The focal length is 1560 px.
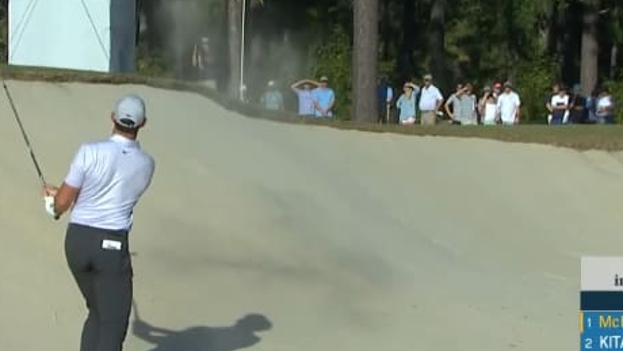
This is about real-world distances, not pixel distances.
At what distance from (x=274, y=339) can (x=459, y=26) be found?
4798 cm

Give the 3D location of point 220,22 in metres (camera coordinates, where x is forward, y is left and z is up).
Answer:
(38.84, 2.28, 3.83)

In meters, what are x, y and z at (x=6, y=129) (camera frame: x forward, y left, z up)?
(14.41, 2.85, 0.43)

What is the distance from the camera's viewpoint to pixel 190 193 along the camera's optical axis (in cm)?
1459

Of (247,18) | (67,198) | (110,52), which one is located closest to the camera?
(67,198)

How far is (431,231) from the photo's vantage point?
16.9 m

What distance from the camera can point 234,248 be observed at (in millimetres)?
13749

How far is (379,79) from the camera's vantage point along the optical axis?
36625 millimetres

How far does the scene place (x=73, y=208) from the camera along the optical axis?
374 inches

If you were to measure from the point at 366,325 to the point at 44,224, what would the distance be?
2845 millimetres

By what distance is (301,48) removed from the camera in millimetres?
47605

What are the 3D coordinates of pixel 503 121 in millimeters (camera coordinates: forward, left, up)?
(32489, -3966, 1123)

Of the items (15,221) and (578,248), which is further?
(578,248)

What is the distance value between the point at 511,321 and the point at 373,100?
1962cm

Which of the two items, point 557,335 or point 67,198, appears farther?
point 557,335

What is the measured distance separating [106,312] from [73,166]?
2.99ft

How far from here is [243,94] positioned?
27879mm

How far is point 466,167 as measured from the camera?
64.8 feet

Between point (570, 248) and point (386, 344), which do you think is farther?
point (570, 248)

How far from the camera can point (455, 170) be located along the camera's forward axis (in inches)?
770

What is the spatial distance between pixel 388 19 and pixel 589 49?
1779 centimetres

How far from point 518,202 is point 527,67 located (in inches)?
907

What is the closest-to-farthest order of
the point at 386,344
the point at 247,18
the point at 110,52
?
the point at 386,344 → the point at 110,52 → the point at 247,18
